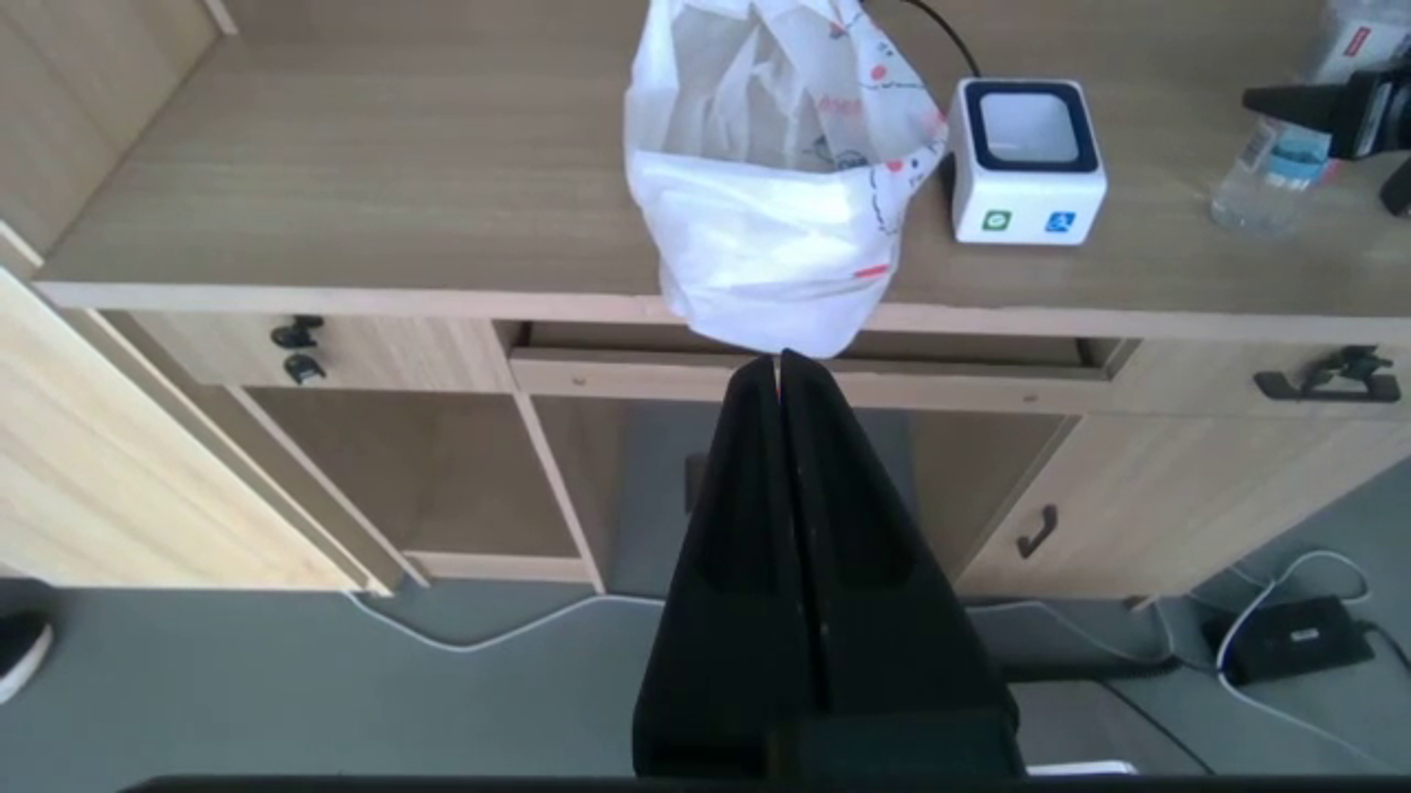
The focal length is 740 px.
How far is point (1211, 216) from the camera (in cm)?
57.6
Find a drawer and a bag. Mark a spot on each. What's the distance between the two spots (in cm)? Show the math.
Drawer: at (380, 353), depth ≈ 61.5 cm
Bag: at (785, 122), depth ≈ 63.1 cm
Difference across the image ≈ 39.6 cm
Depth difference = 63.1 − 61.5 = 1.6 cm
Distance = √(difference across the image² + depth difference²) = √(39.6² + 1.6²) = 39.6 cm
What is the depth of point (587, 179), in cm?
59.7
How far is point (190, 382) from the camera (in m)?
0.69
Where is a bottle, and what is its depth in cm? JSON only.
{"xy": [1242, 210], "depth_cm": 55.6}
